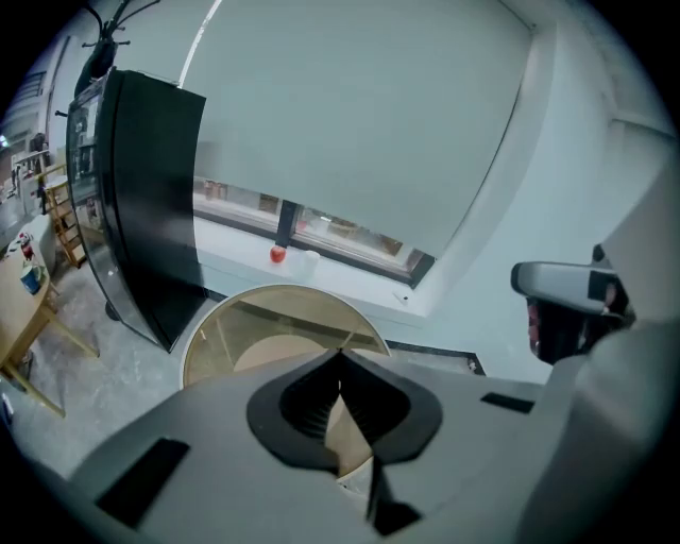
The estimated depth of the spot at (350,218) from the camera is 76 centimetres.
The spot at (360,136) lies at roughly 56 centimetres from the camera.
Of the spot at (237,250) and the spot at (438,268), the one farther from the camera is the spot at (438,268).
The camera's distance to the spot at (300,241) is greater than its distance to the spot at (227,322) by 49 centimetres.
Measured from the camera, the spot at (442,231) is 78 centimetres away.
The distance separating the spot at (300,241) and the spot at (237,250) is roughly 36 centimetres.
